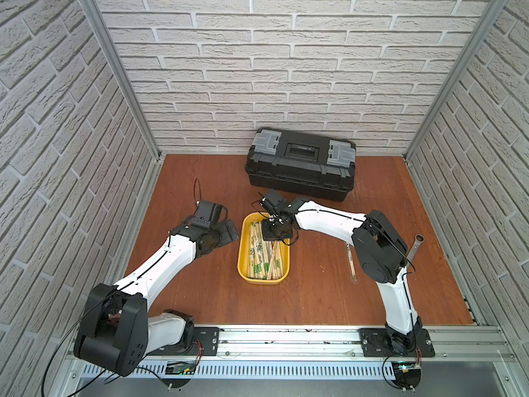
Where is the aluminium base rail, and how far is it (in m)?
(190, 362), 0.742 m
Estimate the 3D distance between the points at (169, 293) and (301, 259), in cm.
44.5
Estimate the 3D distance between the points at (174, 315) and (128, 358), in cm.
25.8
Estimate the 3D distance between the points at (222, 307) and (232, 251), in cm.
18.5
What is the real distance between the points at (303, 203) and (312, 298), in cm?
34.4
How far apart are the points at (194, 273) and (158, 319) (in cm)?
29.6
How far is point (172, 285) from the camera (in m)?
0.86
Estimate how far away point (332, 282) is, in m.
0.87
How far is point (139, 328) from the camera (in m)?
0.42
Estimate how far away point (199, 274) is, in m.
0.88
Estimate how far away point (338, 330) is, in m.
0.79
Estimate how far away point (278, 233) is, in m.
0.82
